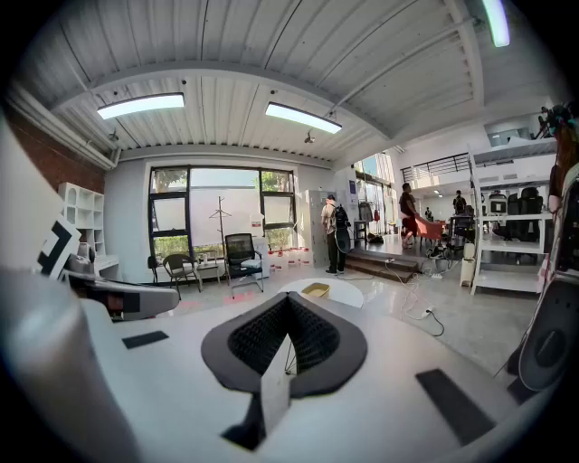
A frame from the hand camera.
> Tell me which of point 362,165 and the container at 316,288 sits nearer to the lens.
the container at 316,288
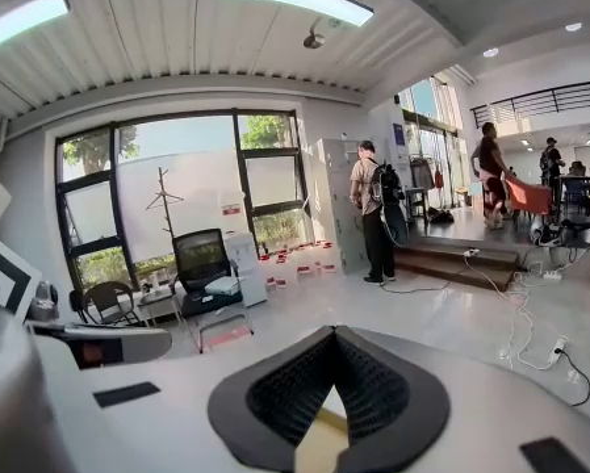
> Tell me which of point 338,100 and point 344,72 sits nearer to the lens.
point 344,72
